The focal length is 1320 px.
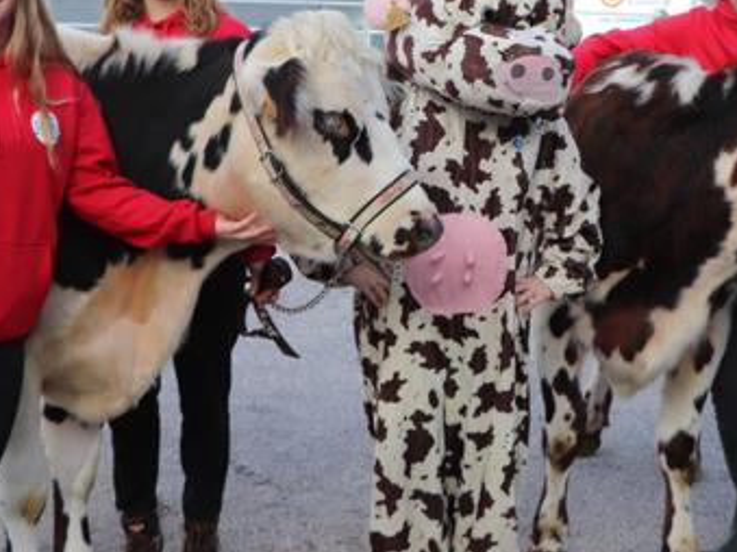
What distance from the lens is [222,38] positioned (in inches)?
144

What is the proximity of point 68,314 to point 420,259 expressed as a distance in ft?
2.88

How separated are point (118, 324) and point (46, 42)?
0.74 meters

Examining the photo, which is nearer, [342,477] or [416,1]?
[416,1]

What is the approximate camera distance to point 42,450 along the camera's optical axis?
135 inches

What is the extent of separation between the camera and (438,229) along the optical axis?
3077mm

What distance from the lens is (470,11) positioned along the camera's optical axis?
10.8 ft

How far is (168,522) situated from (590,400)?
1.62 m

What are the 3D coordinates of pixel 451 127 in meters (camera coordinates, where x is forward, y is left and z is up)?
(3.39, -0.21, 0.38)

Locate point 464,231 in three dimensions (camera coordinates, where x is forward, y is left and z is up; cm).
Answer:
(334, -24, 11)

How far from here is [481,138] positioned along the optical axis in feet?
11.2

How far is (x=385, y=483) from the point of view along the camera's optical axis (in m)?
3.56

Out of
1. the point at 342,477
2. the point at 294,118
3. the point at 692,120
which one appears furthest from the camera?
the point at 342,477

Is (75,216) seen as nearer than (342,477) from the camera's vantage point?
Yes

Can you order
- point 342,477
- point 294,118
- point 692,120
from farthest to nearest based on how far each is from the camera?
point 342,477 > point 692,120 > point 294,118

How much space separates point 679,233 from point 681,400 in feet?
1.65

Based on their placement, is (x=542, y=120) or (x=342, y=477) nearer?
(x=542, y=120)

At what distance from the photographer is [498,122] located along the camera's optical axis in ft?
11.1

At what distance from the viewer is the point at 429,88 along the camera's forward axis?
11.0 feet

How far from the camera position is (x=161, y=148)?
132 inches

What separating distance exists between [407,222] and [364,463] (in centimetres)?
218

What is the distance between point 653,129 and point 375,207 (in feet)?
3.87

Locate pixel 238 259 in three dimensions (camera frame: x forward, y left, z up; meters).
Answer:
(3.74, 0.36, 0.05)
